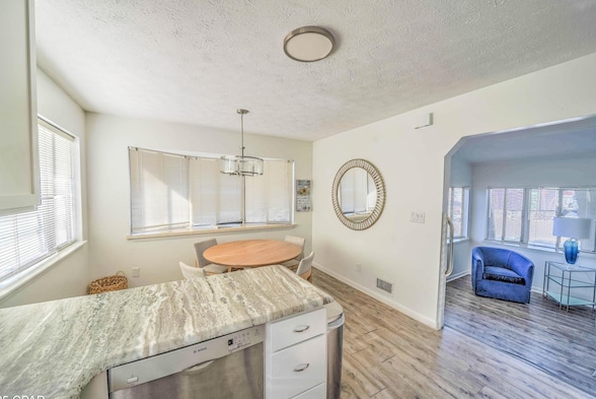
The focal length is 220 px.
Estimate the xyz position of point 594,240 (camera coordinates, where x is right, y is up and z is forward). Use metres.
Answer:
(4.51, -0.62, 3.40)

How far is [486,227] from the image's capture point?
439 cm

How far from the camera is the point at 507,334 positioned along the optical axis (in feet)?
7.74

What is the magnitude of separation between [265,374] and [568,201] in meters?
5.27

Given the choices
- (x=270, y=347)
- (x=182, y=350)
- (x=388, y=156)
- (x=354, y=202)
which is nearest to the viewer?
(x=182, y=350)

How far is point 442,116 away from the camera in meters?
2.35

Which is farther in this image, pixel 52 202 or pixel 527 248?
pixel 527 248

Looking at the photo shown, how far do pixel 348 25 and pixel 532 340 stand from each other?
3.36 metres

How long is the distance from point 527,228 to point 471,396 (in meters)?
3.85

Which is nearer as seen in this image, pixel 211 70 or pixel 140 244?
pixel 211 70

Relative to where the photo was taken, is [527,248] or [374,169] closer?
[374,169]

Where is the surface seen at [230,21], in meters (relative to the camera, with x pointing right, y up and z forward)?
(-0.38, 1.01, 1.27)

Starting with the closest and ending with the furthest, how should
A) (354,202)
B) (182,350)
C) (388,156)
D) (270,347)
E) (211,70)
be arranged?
(182,350) < (270,347) < (211,70) < (388,156) < (354,202)

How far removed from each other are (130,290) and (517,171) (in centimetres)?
580

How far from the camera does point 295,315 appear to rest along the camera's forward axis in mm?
1146

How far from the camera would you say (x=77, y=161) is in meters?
2.51

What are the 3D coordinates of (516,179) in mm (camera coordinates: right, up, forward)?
(3988, 364, 4091)

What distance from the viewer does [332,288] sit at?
3426mm

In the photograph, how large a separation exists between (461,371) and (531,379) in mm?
501

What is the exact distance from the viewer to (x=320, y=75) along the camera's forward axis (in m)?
1.84

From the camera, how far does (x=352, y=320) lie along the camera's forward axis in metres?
2.55

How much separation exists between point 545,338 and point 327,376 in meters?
2.52

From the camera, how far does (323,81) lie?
195 cm
